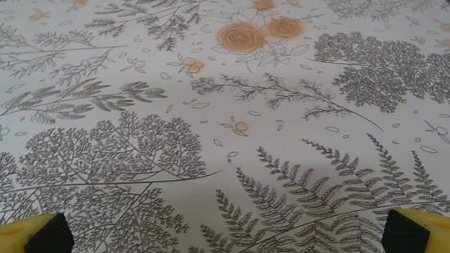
<question>How deep is the sheet near (x=225, y=113) relative to the fingertips, in the gripper's pointing direction? (Unit: m) Leave out the unit.</question>
<answer>0.12</answer>
